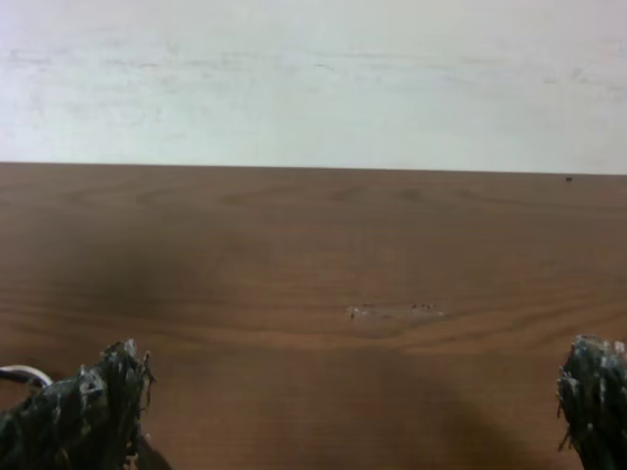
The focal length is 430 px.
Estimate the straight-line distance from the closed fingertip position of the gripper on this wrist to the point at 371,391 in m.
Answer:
0.201

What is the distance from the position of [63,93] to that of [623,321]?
0.674 meters

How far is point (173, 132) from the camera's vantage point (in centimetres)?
58.5

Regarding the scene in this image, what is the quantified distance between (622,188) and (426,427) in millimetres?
464

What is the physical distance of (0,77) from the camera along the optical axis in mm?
565

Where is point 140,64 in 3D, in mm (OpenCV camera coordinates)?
(-215, -213, 541)

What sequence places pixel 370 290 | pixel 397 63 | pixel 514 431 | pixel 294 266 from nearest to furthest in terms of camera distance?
pixel 514 431, pixel 370 290, pixel 294 266, pixel 397 63

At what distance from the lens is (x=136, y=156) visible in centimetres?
60.6

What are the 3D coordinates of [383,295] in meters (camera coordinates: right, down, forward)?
(0.060, 0.052, 0.361)

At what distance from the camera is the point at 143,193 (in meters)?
0.540

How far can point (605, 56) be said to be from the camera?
19.22 inches

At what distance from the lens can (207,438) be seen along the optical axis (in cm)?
25.8

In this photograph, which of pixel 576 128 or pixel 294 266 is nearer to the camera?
pixel 294 266

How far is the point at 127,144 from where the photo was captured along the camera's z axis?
598 mm

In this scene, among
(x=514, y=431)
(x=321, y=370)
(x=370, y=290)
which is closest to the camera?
(x=514, y=431)

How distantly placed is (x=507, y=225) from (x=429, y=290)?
0.509 feet

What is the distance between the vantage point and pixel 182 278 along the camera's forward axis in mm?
391

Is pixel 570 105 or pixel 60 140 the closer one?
pixel 570 105

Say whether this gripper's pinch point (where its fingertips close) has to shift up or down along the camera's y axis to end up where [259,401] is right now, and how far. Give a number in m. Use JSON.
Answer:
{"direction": "down", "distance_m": 0.074}

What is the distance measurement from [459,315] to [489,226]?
0.513ft

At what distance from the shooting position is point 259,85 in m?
0.542

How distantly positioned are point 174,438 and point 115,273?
0.636 feet

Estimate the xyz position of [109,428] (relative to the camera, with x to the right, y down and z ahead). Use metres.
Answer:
(-0.043, 0.041, 0.092)

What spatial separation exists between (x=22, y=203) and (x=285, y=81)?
0.348m

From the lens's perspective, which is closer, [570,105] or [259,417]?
[259,417]

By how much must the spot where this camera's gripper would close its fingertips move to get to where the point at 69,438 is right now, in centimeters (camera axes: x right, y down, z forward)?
(-5.2, 0.4, -1.2)

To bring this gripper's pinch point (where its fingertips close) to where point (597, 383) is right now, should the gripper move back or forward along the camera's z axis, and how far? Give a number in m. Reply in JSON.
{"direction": "back", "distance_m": 0.021}
